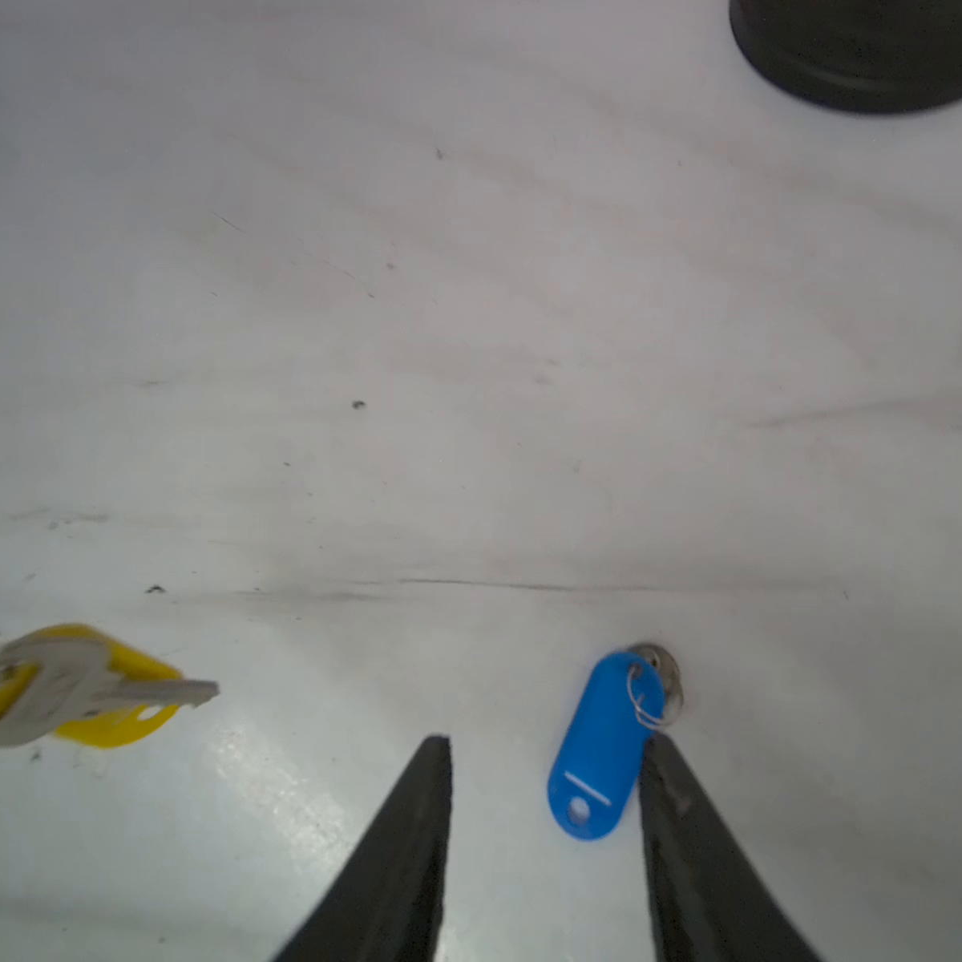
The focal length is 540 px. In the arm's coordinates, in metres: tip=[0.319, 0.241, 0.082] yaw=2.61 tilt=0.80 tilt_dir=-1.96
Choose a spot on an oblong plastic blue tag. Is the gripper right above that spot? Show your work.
Oblong plastic blue tag: at (595, 773)
Going straight down, the gripper lands at: (569, 716)
Gap right in the picture ≈ 0.007 m
Gap up in the picture ≈ -0.013 m
Picture right, in the arm's axes = (cos(yaw), sin(yaw)) = (cos(2.61), sin(2.61)) = (-0.862, 0.507)
Picture up, in the arm's axes = (-sin(yaw), cos(yaw)) = (-0.507, -0.862)
Move = gap right · picture right + gap up · picture up = 0.007 · (-0.862, 0.507) + (-0.013) · (-0.507, -0.862) = (0.001, 0.015) m
Goal = tip + move = (0.319, 0.241) + (0.001, 0.015) = (0.320, 0.256) m
Length of the move = √(0.001² + 0.015²) = 0.015 m
Lined up (within 0.02 m)? 0.015 < 0.02, so yes
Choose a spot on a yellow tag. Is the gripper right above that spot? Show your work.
Yellow tag: at (124, 733)
Going straight down, the gripper lands at: (569, 716)
Gap right in the picture ≈ -0.142 m
Gap up in the picture ≈ -0.006 m
Picture right, in the arm's axes = (cos(yaw), sin(yaw)) = (cos(2.61), sin(2.61)) = (-0.862, 0.507)
Picture up, in the arm's axes = (-sin(yaw), cos(yaw)) = (-0.507, -0.862)
Move = gap right · picture right + gap up · picture up = -0.142 · (-0.862, 0.507) + (-0.006) · (-0.507, -0.862) = (0.125, -0.067) m
Goal = tip + move = (0.319, 0.241) + (0.125, -0.067) = (0.444, 0.174) m
Length of the move = √(0.125² + (-0.067)²) = 0.142 m
Lined up (within 0.02 m)? 0.142 ≥ 0.02, so no
